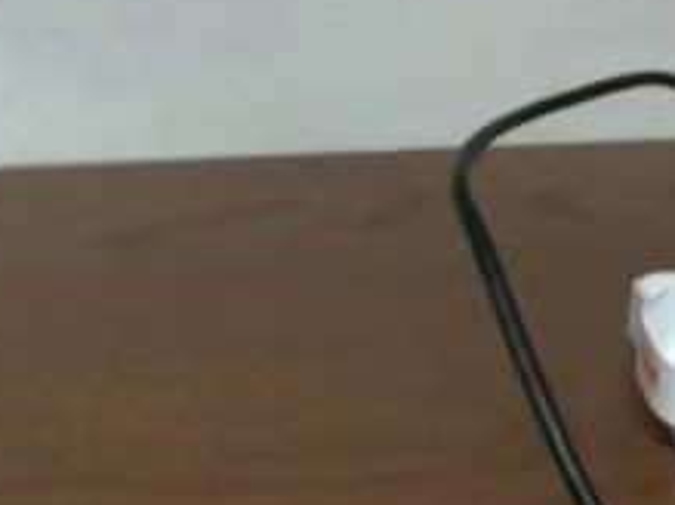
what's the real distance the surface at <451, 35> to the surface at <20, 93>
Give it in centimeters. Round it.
It comes to 26 cm.
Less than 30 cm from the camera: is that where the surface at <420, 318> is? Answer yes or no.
no
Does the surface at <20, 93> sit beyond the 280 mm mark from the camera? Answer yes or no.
yes
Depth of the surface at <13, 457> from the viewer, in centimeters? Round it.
Roughly 39 cm.
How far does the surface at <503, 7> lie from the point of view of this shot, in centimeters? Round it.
The camera is 58 cm from the surface at <503, 7>.
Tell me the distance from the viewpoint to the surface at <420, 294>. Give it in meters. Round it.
It's 0.47 m away.
